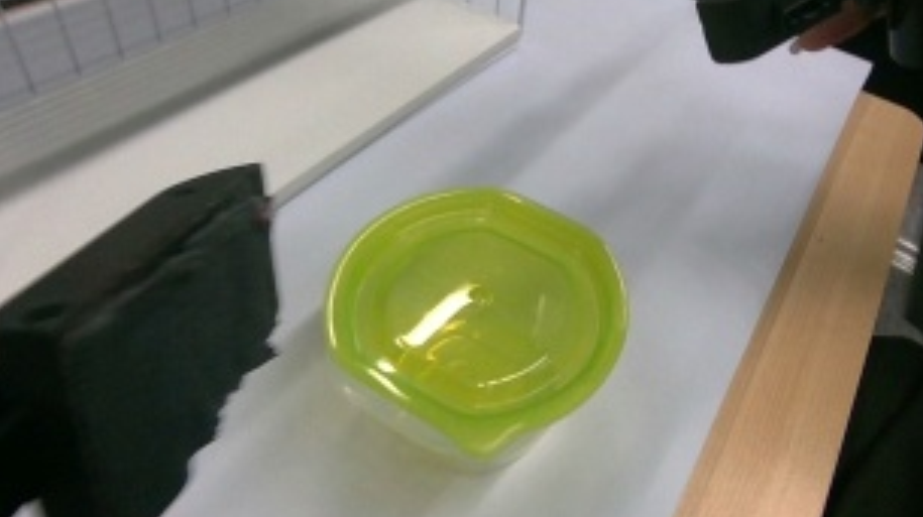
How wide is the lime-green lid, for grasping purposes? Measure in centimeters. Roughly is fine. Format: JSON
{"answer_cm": 10}

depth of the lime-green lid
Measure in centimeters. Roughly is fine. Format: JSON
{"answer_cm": 24}

